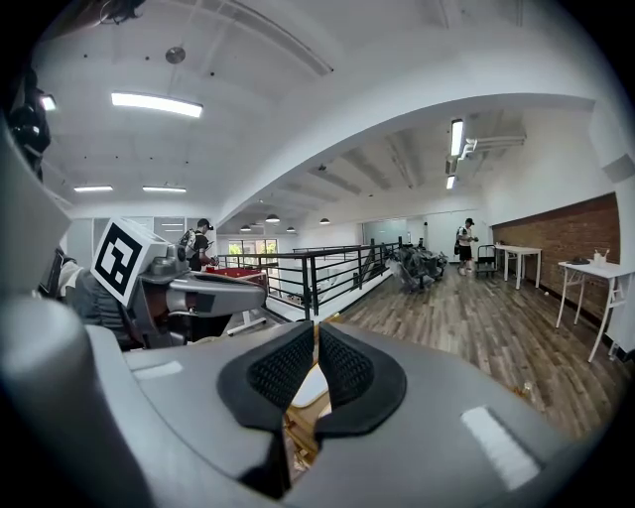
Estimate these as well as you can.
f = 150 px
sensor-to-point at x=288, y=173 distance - 1.96 meters
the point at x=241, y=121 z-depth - 2.26 meters
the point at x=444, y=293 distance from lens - 2.34 meters
